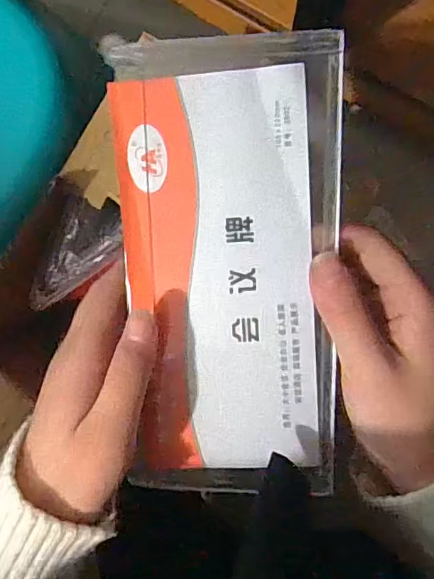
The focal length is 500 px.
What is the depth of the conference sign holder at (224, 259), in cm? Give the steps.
Edge pixels: (224, 36), (224, 491)
True size ≈ 21.3 cm
Size in the image = 491 - 36 = 455 px
Distance = focal length × true size / size in the image = 500 × 21.3 / 455 = 23.4 cm
